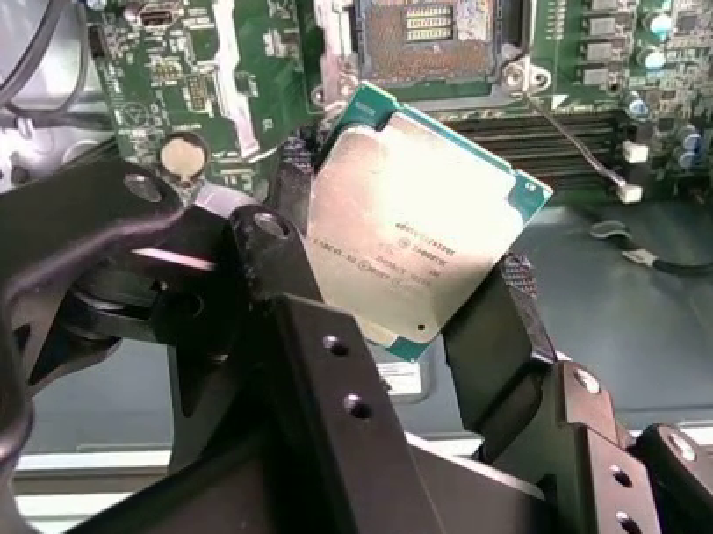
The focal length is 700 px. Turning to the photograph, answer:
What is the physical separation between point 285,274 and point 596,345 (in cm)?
18.8

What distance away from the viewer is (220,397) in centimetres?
9.9

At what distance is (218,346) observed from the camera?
0.366 feet

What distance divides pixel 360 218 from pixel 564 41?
190 millimetres

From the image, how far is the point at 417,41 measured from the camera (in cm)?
28.8

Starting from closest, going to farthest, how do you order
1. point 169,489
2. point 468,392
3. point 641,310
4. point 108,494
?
point 169,489, point 468,392, point 108,494, point 641,310

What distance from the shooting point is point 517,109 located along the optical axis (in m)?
0.307

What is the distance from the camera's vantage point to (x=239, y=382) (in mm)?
94

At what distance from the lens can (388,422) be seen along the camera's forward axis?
0.081m

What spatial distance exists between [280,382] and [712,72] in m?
0.282

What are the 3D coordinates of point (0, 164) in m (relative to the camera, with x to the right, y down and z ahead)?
(-0.172, -0.050, 0.332)

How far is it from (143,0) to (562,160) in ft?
0.637

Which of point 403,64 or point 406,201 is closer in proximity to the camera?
point 406,201

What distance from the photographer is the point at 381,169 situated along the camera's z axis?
14.0cm

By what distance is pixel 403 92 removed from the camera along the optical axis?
30.2 cm

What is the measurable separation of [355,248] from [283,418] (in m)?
0.068

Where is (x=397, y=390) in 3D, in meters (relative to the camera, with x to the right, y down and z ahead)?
(0.015, 0.044, 0.246)

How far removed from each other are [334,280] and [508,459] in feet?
0.177

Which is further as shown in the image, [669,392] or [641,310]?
[641,310]

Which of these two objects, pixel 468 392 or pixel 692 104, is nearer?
pixel 468 392

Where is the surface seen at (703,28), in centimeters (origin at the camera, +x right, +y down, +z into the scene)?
(14.3, -9.8, 28.6)

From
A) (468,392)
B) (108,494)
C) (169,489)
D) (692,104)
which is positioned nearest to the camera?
(169,489)

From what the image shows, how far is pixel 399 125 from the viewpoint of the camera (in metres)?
0.138
